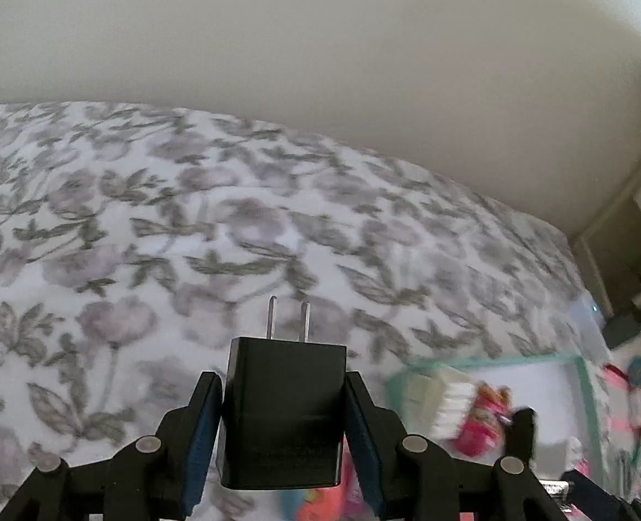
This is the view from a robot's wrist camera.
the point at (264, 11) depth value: 0.350 m
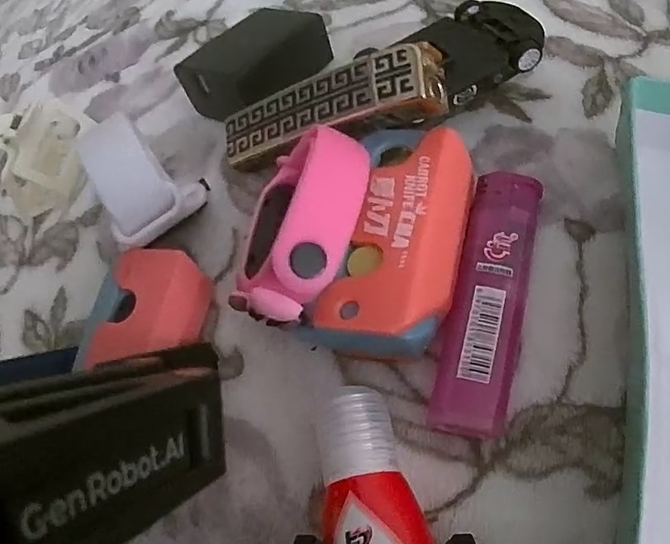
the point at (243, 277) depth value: 0.140 m
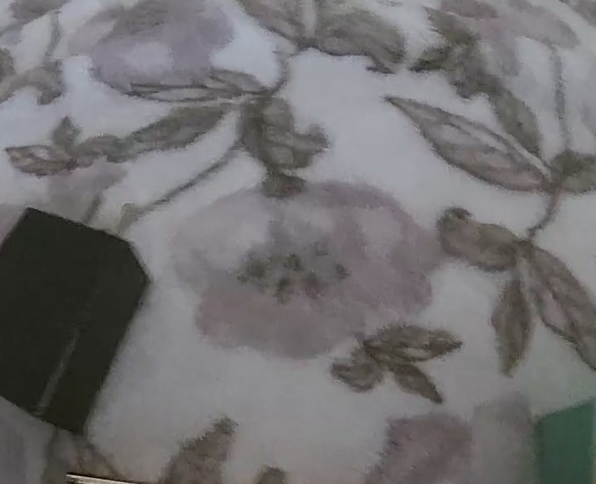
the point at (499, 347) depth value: 0.136 m
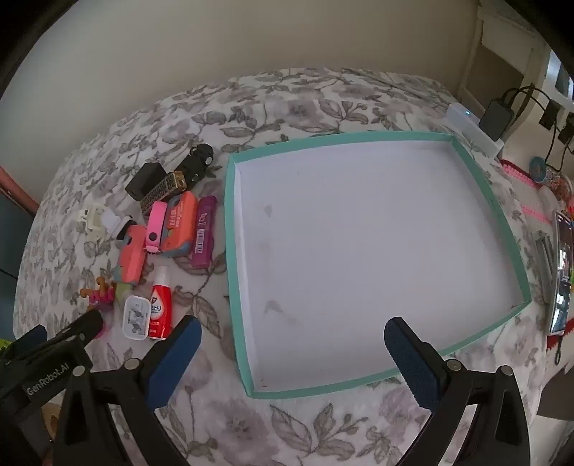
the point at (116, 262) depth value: 0.221 m
